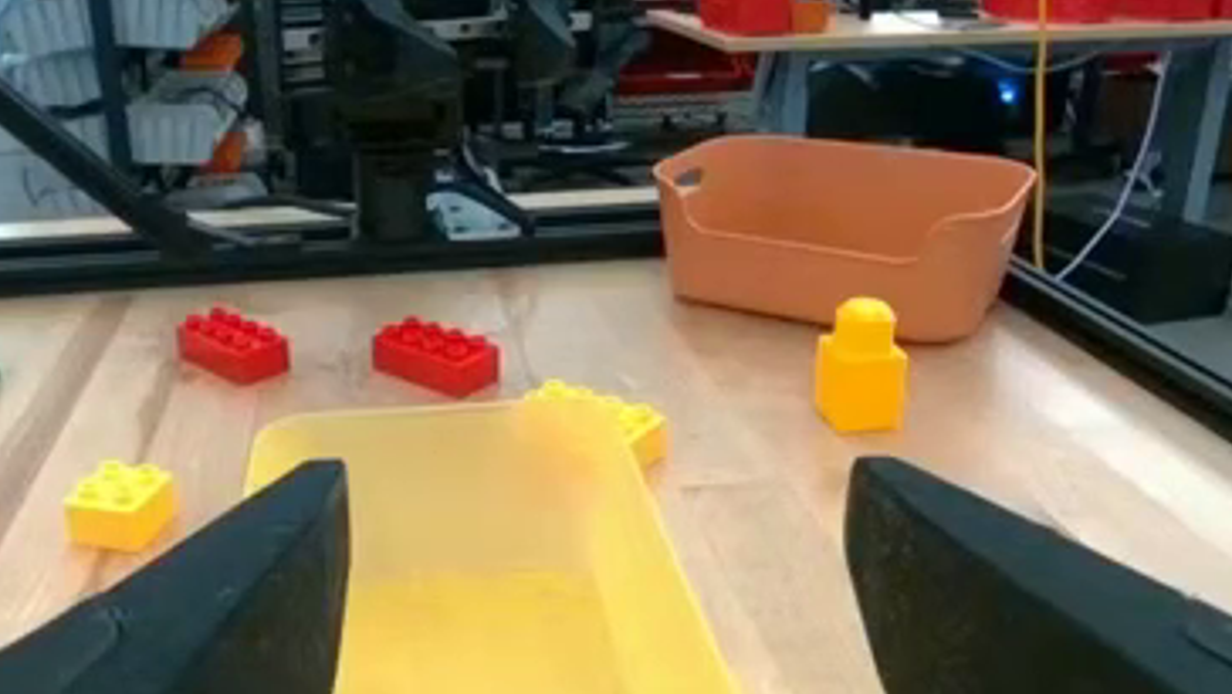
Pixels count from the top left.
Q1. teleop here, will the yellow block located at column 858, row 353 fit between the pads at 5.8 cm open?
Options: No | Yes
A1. Yes

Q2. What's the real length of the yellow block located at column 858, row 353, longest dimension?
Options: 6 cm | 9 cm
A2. 6 cm

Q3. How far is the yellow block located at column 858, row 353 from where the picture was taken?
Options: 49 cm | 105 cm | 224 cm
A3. 49 cm

